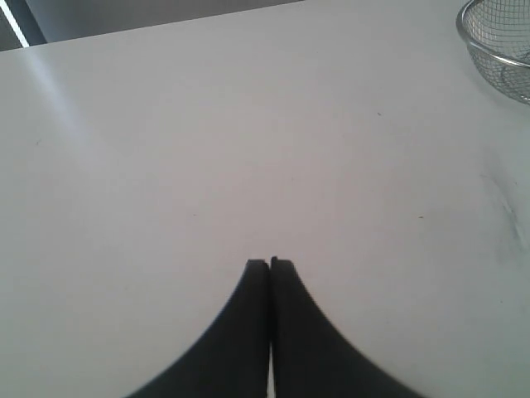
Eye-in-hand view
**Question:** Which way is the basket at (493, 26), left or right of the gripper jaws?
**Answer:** right

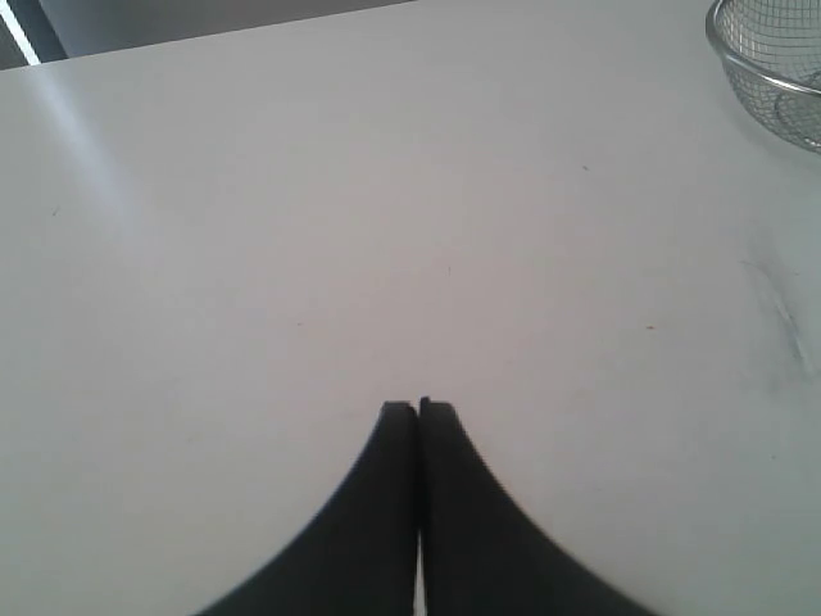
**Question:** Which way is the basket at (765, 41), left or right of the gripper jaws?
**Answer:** right

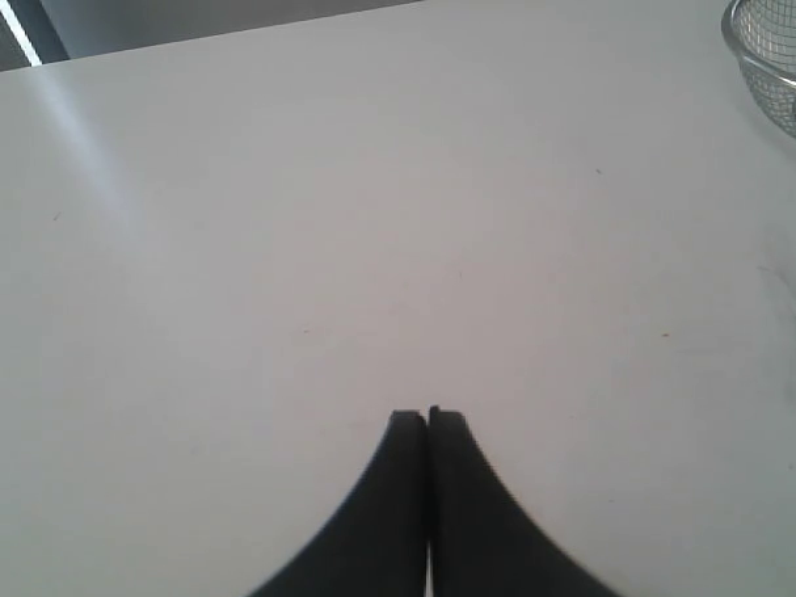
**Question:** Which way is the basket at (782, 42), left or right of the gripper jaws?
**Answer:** right

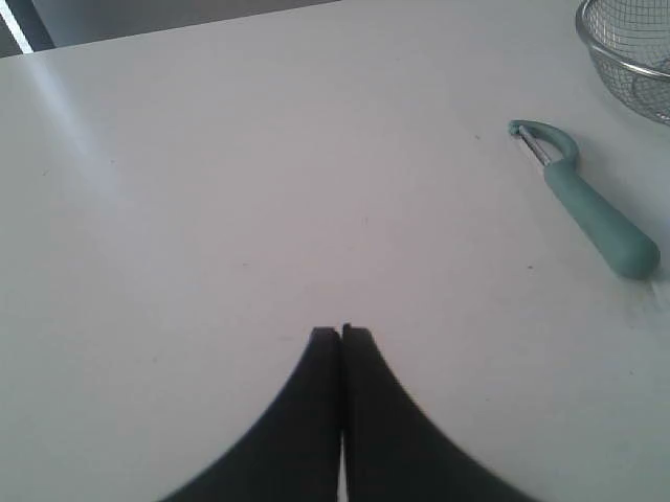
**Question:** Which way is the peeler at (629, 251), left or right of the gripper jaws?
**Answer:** right

